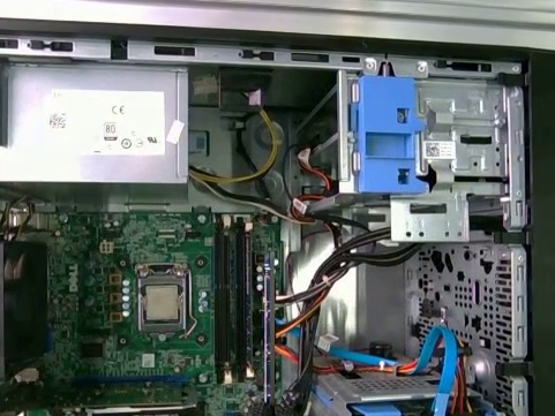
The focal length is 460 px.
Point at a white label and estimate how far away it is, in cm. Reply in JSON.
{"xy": [89, 121], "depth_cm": 30.2}
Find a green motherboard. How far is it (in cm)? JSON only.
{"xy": [152, 363], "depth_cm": 44.2}
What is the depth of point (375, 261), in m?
0.379
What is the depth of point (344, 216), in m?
0.405
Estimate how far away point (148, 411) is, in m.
0.372
